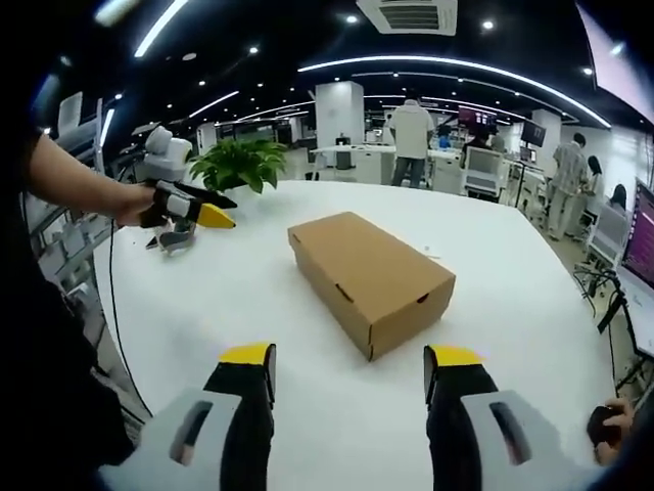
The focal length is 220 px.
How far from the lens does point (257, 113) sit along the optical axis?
5.281 m

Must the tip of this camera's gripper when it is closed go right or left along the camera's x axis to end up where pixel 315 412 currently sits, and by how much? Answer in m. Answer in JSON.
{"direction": "left", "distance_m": 0.047}

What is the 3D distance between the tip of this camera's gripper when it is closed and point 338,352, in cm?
18.6

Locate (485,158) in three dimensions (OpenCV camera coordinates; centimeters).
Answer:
(165.4, -107.2, 195.4)

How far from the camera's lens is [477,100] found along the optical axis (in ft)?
14.041

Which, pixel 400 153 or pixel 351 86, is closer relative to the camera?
pixel 400 153

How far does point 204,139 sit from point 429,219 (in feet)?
24.016

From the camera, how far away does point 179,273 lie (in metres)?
0.453

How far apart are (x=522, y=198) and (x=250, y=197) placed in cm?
408.4

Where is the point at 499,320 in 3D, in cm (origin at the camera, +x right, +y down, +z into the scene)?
(28.2, 12.9, 30.3)

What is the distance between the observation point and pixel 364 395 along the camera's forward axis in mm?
227

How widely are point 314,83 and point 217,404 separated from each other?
6.253 m

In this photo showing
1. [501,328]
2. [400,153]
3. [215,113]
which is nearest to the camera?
[501,328]

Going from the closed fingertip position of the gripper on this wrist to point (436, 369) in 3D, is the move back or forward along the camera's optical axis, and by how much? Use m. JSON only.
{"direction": "back", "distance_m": 0.048}

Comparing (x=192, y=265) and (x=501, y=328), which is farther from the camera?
(x=192, y=265)

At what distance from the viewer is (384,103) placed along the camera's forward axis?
5.316 m

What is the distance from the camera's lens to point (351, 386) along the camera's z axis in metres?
0.240

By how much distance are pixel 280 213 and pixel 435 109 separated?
21.188ft

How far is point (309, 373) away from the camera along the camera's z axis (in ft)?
0.840

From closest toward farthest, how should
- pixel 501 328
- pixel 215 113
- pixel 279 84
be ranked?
pixel 501 328
pixel 279 84
pixel 215 113

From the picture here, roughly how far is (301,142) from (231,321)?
6484 mm

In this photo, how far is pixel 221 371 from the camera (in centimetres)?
7.4

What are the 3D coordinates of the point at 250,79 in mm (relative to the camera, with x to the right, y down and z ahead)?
(-2153, -3925, 3436)

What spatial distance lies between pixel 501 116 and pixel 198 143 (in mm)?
9414

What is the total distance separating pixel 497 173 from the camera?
1.977 metres

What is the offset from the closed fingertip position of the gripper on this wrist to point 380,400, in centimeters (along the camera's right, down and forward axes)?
(3.4, 13.3, 9.1)

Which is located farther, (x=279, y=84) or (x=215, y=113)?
(x=215, y=113)
